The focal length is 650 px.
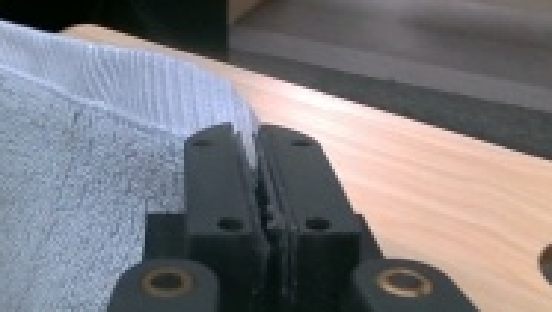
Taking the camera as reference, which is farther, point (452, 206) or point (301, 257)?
point (452, 206)

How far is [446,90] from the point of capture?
5.766 ft

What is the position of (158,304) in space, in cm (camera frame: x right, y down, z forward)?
(-1.2, 1.5, 6.5)

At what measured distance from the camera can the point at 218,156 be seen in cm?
9.8

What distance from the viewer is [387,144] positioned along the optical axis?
0.49 meters

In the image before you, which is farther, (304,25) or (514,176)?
(304,25)

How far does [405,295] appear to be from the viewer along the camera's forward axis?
71mm

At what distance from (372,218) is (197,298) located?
0.37m

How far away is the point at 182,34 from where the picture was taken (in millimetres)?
1422

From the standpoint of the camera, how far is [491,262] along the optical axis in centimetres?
39.7

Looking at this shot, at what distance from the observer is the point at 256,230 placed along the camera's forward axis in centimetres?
8.2

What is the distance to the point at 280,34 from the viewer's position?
6.712 feet

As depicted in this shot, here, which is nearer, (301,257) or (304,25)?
(301,257)

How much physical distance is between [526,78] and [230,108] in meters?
1.68

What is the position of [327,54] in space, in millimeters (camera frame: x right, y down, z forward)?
(148, -303, 1966)

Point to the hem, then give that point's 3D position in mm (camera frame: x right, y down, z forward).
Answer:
[203,96], at (-16, -12, 134)

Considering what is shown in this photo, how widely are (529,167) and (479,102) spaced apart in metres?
1.29
